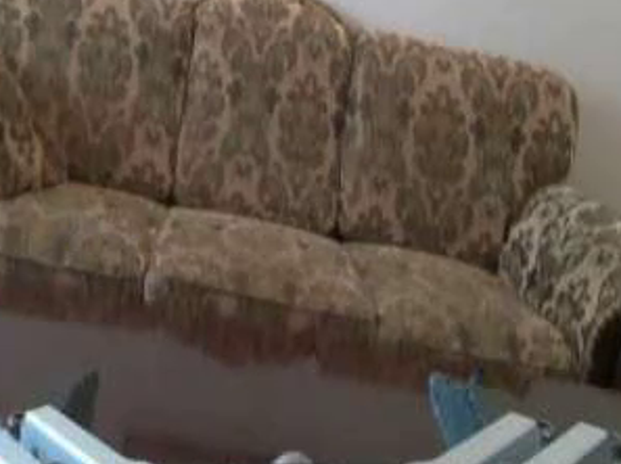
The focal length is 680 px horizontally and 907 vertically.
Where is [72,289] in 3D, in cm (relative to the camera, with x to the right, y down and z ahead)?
(-44.0, 7.9, 121.4)

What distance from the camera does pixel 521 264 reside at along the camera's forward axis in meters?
2.170

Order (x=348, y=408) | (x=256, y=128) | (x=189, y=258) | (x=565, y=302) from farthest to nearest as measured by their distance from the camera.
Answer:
1. (x=256, y=128)
2. (x=565, y=302)
3. (x=189, y=258)
4. (x=348, y=408)

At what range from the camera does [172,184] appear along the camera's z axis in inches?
85.48

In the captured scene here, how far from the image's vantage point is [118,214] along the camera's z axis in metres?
1.863

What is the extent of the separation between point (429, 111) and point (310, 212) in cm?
45.5

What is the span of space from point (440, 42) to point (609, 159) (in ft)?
2.354

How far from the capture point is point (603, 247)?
6.102 feet

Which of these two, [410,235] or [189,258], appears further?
[410,235]

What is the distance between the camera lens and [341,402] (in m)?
1.071

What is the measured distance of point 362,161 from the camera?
7.352ft

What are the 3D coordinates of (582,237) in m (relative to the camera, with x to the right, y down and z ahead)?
(0.725, 0.005, 1.956)

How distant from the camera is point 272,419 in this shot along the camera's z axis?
97.2cm

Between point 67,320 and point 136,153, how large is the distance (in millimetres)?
1087

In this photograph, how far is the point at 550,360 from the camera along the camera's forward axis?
5.665 ft

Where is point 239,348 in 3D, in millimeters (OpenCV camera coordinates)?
(-124, 146, 1160)

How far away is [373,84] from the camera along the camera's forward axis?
2251 mm

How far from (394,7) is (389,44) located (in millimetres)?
283

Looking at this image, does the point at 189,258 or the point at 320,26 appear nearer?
the point at 189,258

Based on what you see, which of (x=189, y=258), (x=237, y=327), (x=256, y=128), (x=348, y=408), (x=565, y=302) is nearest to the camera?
(x=348, y=408)

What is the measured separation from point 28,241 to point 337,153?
1041 mm

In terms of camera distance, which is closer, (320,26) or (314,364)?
(314,364)

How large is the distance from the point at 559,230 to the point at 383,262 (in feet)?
1.654
